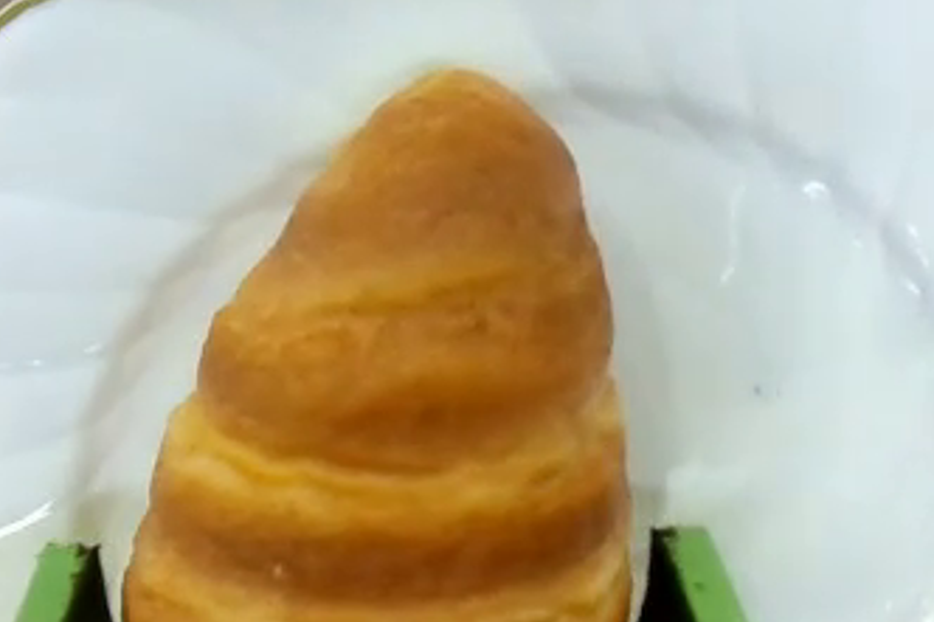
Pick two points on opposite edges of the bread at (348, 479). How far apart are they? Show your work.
Physical size ≈ 6.1 cm
Opposite edges: (166, 431), (629, 553)
Size in the image = √((629 - 166)² + (553 - 431)²) = 479 px
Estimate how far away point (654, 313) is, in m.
0.14
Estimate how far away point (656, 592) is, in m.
0.13
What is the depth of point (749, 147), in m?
0.13
